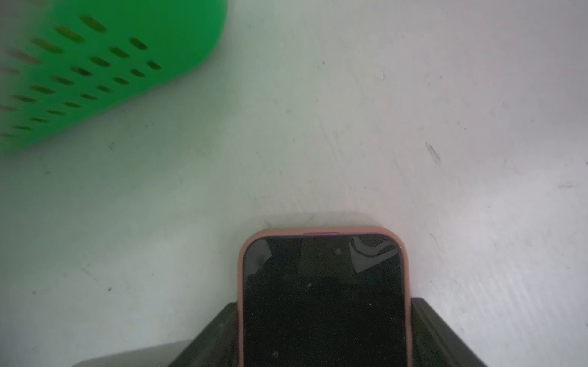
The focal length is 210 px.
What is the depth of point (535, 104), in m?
0.10
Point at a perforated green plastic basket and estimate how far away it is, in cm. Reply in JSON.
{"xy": [86, 52], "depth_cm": 7.1}
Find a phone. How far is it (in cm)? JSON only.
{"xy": [323, 302], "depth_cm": 8.6}
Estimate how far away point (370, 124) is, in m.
0.10
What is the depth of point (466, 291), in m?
0.10
